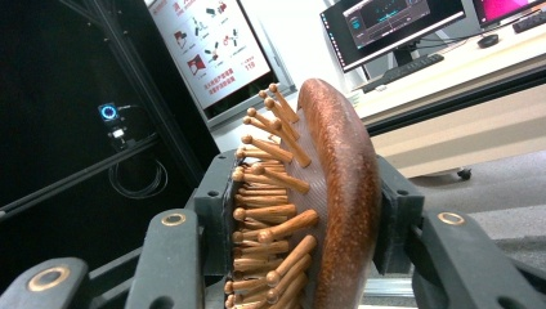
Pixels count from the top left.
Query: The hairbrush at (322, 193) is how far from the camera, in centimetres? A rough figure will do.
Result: ~8 cm
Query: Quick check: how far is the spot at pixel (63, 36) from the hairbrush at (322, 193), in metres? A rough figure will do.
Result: ~1.53 m
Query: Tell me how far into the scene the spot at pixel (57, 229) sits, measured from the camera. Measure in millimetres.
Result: ~1079 mm
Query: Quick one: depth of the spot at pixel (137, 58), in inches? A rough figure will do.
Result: ~52 in
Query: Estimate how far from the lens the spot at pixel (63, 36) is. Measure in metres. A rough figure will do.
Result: ~1.19 m
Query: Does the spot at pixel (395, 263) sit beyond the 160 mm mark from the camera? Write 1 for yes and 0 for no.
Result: 0
